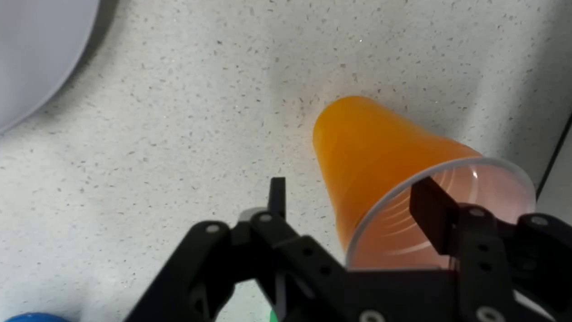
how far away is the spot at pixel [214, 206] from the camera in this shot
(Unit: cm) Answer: around 26.1 cm
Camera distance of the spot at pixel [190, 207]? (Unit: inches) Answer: around 10.1 in
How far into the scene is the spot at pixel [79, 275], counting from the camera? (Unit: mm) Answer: around 269 mm
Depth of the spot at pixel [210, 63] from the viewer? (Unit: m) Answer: around 0.204 m
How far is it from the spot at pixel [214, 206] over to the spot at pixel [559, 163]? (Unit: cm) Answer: around 31.7 cm
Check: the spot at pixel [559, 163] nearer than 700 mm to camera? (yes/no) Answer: yes
